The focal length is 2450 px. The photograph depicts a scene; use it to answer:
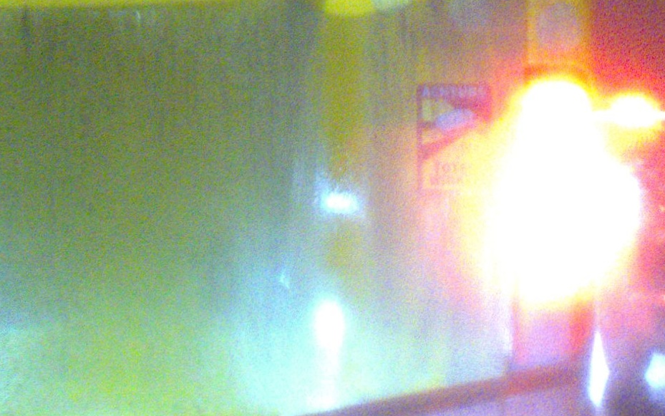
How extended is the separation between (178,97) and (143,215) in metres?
0.27

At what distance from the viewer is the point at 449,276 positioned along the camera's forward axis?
17.8 ft

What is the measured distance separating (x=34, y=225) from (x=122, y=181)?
217mm

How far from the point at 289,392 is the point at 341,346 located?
15 centimetres

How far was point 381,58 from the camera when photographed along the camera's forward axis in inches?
212

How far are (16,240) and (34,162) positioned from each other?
17cm

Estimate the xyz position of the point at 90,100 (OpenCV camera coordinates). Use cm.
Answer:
(-53, -23, 533)

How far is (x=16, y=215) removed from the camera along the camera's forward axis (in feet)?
17.6

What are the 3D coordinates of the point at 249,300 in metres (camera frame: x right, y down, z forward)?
(-0.18, 0.20, 5.36)

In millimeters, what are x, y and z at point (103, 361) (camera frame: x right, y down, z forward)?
(-501, 332, 5358)

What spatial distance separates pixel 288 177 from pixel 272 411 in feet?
1.67

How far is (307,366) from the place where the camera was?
5407mm

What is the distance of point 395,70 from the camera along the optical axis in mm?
5398

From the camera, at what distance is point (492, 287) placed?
544 centimetres

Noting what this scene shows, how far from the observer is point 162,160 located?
17.7 ft

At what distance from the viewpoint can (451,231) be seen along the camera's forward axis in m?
5.43

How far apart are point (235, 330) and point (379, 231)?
1.26 feet

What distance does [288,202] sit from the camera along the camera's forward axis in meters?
5.37
